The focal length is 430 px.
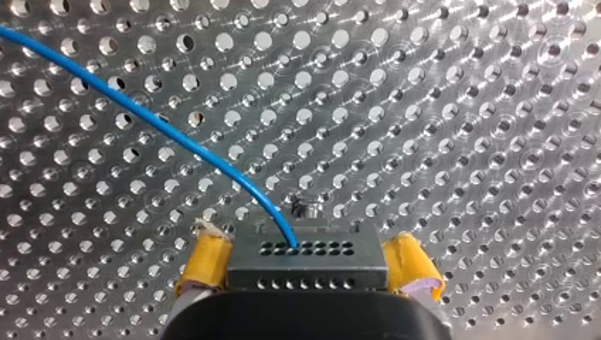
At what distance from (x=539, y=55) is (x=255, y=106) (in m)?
0.151

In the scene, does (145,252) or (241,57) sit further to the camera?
(145,252)

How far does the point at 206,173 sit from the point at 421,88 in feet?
0.427

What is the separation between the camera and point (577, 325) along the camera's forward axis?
296 mm

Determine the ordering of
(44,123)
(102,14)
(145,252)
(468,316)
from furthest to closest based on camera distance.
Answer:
(468,316) → (145,252) → (44,123) → (102,14)

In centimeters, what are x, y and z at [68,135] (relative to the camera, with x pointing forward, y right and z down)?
(24.1, -13.1, -2.6)

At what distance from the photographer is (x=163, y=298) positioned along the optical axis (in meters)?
0.289

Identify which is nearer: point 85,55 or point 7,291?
point 85,55

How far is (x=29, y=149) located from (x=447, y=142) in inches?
9.36

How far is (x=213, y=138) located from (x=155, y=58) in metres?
0.051

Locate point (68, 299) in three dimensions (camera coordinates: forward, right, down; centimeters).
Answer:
(29.1, -15.8, 8.0)

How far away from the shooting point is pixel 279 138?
0.791 ft

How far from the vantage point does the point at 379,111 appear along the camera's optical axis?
235mm

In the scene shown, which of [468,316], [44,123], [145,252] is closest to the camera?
[44,123]

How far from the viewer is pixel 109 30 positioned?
0.716 ft

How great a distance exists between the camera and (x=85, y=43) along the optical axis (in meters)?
0.221

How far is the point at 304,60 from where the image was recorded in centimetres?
22.4

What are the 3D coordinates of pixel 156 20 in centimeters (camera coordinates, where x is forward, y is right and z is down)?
(21.6, -7.3, -8.2)

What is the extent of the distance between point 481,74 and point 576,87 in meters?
0.052

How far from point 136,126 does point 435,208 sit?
18.2 centimetres

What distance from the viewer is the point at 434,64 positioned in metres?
0.225

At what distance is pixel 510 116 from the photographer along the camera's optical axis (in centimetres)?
23.6

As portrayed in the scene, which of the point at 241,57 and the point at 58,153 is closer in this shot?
the point at 241,57
